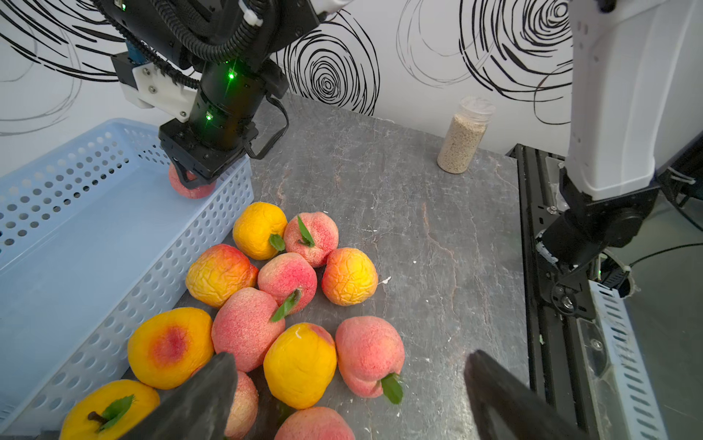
Which sits closer to the camera, point [349, 238] or the basket at pixel [182, 251], in this frame? Reply in plain English. -> That's the basket at pixel [182, 251].
i need the depth for point [417, 90]
Reply in plain English. -> About 61.5 centimeters.
So how far is point [507, 155] from the basket at pixel [182, 251]? Reply in plain English. -> About 71.1 centimeters, straight-line.
ok so point [395, 414] and point [361, 210], which one is further away from the camera in this shot
Reply in plain English. -> Point [361, 210] is more distant.
Camera distance of point [408, 391]? Reply in plain English. -> Point [408, 391] sits about 26.8 centimeters away.
What's the spatial distance between point [66, 327] and point [417, 90]? Reply in plain English. -> 72.9 centimeters
